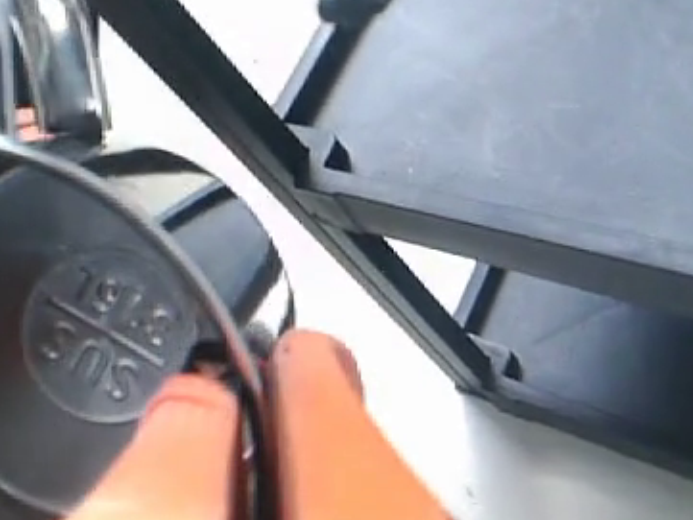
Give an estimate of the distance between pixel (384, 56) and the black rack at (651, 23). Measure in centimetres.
My estimate is 9 centimetres.
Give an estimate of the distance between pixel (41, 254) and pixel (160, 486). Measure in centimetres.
My estimate is 8 centimetres.
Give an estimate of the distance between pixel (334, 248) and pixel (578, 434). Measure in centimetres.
My estimate is 13 centimetres.
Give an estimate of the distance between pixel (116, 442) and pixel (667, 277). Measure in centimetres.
My estimate is 14 centimetres.
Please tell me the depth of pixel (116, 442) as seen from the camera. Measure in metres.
The camera is 0.15 metres from pixel (116, 442).
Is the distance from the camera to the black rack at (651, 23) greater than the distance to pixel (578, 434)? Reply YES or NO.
NO
